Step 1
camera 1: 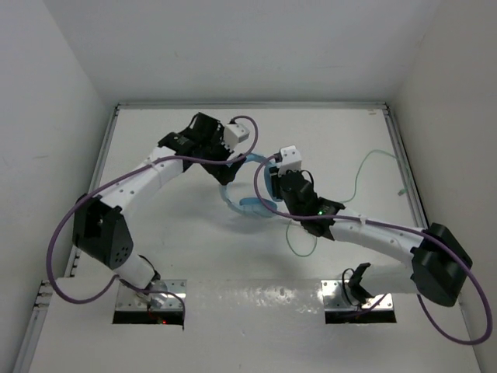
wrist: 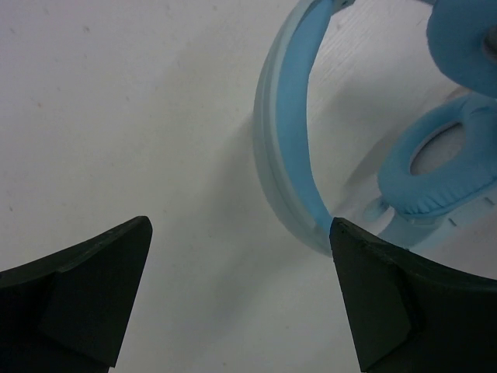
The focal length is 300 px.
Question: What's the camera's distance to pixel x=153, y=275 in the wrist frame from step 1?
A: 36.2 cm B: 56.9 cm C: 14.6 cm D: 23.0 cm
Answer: A

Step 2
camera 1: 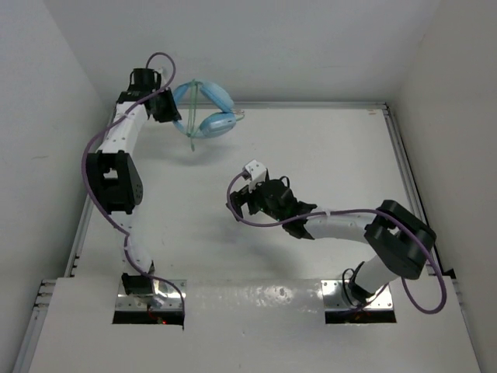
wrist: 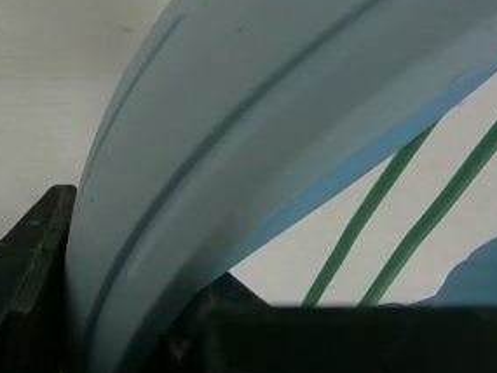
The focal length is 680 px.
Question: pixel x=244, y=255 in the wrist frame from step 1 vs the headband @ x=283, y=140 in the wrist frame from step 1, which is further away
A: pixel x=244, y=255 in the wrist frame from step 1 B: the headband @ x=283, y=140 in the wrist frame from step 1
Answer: A

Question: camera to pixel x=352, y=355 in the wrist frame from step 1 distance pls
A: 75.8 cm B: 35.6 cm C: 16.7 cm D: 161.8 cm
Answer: B

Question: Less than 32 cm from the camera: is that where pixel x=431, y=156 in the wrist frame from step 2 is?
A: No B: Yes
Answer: A

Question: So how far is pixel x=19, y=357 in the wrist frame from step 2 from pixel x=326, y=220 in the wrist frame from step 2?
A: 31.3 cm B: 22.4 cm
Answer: A

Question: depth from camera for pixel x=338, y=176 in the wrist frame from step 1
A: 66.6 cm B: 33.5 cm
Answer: B

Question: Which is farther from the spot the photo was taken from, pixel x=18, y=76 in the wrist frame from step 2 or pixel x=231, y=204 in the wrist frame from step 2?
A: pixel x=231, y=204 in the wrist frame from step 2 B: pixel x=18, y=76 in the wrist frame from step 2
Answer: B

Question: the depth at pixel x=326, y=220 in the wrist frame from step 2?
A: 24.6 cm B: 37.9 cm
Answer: B

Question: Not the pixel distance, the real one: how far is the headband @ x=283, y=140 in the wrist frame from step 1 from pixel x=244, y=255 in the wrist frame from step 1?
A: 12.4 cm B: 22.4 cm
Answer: B

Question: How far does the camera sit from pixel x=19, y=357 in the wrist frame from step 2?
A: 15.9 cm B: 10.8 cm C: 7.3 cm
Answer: C

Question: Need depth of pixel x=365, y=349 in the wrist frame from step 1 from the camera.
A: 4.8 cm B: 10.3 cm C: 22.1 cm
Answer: B

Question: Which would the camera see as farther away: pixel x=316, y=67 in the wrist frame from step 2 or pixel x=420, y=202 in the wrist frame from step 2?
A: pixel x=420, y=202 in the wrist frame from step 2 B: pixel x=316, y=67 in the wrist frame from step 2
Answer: A

